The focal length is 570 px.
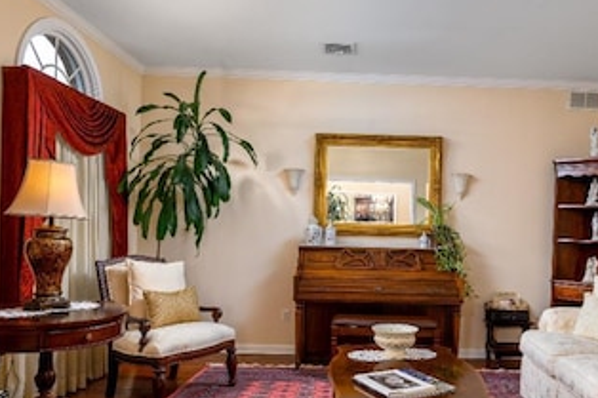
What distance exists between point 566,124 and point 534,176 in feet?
1.97

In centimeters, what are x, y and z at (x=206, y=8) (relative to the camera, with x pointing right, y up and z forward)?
(-60, 129, 415)

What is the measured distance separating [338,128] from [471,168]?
52.7 inches

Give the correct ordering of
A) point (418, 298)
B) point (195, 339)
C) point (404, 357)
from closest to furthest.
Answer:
point (404, 357) < point (195, 339) < point (418, 298)

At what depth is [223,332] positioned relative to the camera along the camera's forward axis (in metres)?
4.24

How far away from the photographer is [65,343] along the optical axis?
283 cm

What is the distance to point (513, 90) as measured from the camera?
542cm

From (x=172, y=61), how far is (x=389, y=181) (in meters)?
2.27

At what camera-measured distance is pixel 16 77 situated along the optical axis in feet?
12.2

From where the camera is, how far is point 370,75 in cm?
550

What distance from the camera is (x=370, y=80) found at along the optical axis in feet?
18.2

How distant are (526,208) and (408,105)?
151cm

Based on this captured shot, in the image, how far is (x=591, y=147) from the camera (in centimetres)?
517

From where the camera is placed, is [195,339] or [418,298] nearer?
[195,339]

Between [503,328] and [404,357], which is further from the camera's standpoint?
[503,328]

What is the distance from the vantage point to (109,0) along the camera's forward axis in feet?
13.7

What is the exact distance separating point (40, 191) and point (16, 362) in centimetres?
126

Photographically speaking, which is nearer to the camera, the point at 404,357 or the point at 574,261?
the point at 404,357

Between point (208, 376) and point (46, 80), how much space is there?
7.87 ft

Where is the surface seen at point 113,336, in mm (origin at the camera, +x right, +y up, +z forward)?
(-931, -713, 3063)

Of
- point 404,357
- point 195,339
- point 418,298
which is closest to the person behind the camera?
point 404,357

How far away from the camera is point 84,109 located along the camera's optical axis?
442cm

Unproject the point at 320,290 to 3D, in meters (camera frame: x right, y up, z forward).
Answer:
(0.21, -0.79, 4.88)
